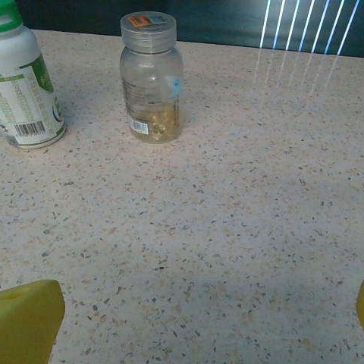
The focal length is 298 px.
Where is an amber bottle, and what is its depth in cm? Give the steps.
Position in the image: (151, 79)
Opposite edges: (121, 77), (183, 77)
Size in the image = 183 - 121 = 62 px
Actual size: about 4.9 cm
Distance = focal length * actual size / size in the image = 298 * 4.9 / 62 = 23.6 cm
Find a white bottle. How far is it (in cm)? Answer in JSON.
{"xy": [14, 76], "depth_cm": 20.7}
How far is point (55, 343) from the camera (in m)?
0.153
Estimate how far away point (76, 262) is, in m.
0.184
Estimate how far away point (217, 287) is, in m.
0.178
